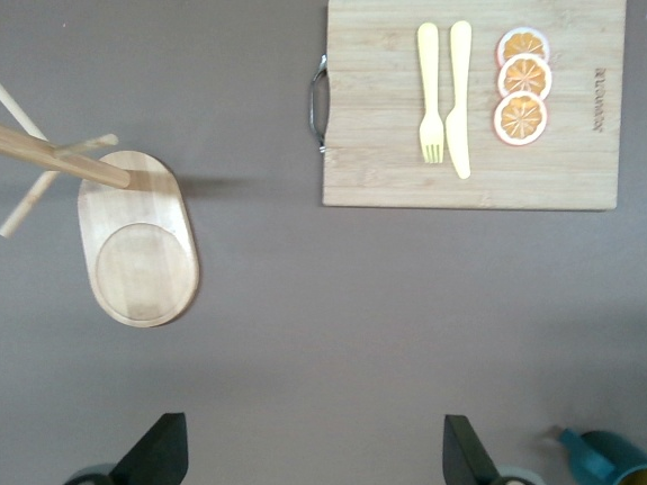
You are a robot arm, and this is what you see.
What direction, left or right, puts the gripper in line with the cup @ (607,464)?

right

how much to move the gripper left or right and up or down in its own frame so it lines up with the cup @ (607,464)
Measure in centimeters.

right: 26.7, then down: 14.4

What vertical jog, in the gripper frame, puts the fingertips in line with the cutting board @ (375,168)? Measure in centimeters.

up: 15.4

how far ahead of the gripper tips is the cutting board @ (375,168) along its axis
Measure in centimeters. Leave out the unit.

35.1

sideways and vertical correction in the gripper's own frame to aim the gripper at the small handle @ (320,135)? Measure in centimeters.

left: 1.6, then up: 19.5

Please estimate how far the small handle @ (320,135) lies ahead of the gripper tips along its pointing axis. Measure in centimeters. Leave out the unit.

36.8

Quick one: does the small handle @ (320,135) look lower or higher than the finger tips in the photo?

higher

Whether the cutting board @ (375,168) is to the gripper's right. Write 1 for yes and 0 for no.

1

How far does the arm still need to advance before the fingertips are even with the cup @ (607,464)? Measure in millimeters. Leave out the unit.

245

